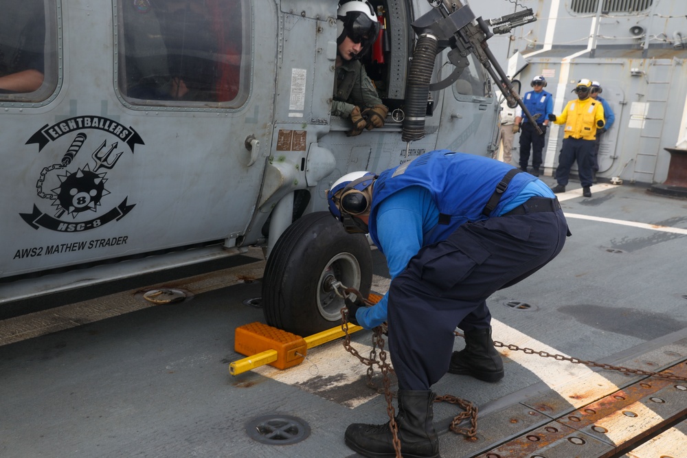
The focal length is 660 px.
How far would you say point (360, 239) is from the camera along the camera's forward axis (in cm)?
425

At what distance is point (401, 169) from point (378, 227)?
1.05ft

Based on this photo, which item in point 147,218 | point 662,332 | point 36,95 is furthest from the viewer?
point 662,332

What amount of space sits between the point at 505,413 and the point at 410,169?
139 cm

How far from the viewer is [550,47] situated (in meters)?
12.6

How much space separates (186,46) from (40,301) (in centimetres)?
231

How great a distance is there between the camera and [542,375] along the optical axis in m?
3.89

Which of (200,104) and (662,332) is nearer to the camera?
(200,104)

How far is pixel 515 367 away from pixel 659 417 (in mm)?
839

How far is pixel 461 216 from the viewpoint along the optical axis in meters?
3.12

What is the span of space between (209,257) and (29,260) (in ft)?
3.60

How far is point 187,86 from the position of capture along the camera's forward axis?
3.45m

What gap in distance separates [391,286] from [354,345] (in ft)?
4.33

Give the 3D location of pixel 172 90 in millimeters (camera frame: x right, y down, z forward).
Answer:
(-875, -711, 3381)

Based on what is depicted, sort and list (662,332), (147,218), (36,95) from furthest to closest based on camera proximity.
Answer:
(662,332) > (147,218) > (36,95)

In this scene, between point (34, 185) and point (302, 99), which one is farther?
point (302, 99)

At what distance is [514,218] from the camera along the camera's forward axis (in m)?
3.04

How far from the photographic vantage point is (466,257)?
9.68 ft

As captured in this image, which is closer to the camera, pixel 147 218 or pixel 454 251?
pixel 454 251

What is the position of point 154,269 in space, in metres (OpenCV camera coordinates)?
(-1.05, 0.23, 3.67)

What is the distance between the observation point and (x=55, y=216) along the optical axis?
3.12 m

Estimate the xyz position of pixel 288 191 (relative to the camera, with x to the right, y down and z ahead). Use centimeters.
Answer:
(-34, -23, 409)

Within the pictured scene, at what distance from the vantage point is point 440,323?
296 centimetres
